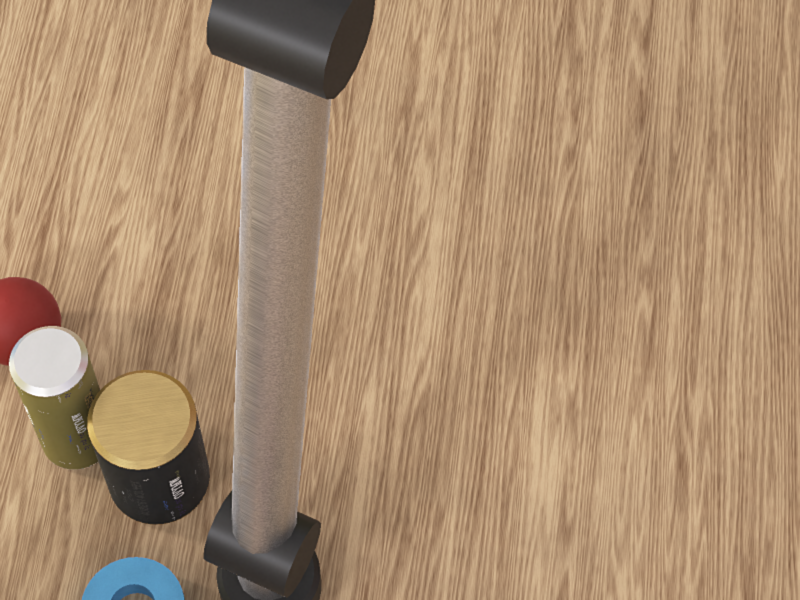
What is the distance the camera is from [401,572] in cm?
127.1

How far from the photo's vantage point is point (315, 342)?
1357 millimetres

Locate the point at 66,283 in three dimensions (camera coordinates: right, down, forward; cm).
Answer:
(-25.8, -1.3, 138.1)

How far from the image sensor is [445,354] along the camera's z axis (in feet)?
4.440

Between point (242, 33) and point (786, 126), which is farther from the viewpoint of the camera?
point (786, 126)

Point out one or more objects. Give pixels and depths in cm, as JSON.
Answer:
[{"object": "ball", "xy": [23, 311], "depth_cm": 129.7}]

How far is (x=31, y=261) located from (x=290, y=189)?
56.1 cm

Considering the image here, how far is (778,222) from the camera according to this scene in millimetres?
1410

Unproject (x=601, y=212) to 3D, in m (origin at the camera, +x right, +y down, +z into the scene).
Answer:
(0.160, -0.069, 1.413)

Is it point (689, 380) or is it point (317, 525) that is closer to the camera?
point (317, 525)

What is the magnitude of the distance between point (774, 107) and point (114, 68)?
1.786 ft

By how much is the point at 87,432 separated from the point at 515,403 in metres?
0.316

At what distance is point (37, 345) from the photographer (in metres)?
1.205

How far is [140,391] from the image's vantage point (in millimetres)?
1216

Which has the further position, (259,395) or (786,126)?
(786,126)

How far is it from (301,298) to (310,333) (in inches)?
1.84

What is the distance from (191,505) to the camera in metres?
1.279

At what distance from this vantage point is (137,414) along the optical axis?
3.962 ft
